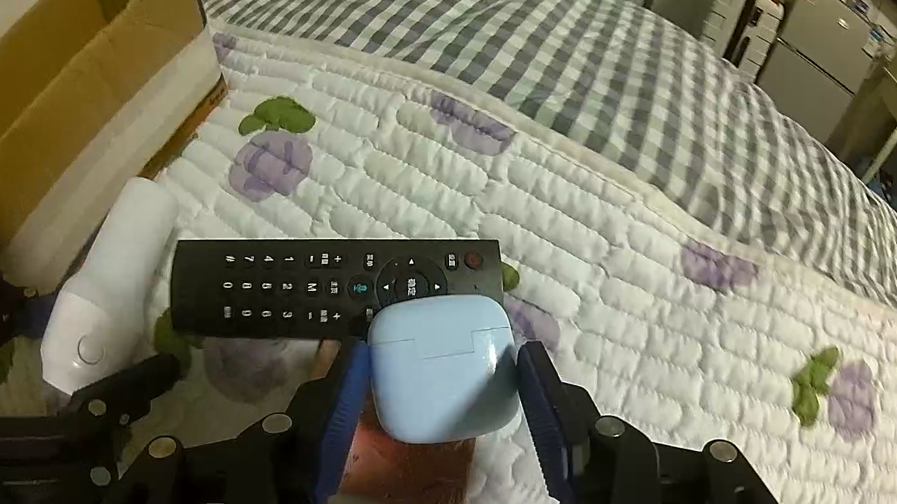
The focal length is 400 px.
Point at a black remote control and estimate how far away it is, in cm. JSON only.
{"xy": [334, 286], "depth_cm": 15.8}
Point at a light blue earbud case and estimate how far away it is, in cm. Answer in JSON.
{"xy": [444, 361], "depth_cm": 11.5}
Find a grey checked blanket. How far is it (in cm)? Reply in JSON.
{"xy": [509, 17], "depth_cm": 22.7}
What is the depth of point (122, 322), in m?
0.122
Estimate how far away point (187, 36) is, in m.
0.177
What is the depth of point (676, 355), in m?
0.149
